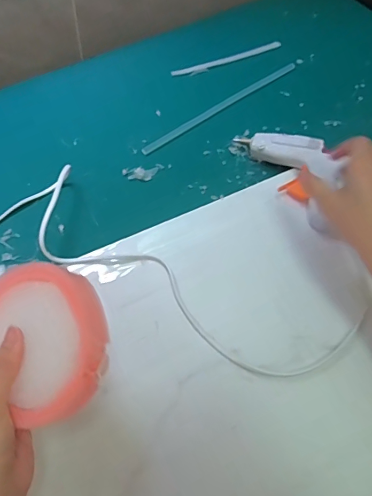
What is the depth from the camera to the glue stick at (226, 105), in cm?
56.7
